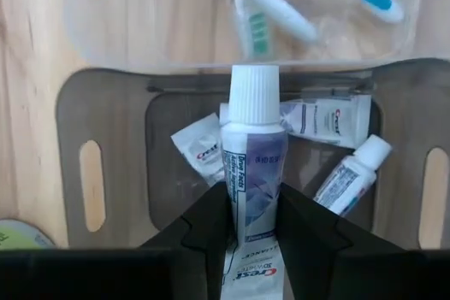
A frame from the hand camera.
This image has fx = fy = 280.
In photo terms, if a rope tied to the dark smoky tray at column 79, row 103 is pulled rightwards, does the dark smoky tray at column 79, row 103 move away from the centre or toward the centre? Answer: toward the centre
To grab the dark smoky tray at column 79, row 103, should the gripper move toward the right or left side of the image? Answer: left
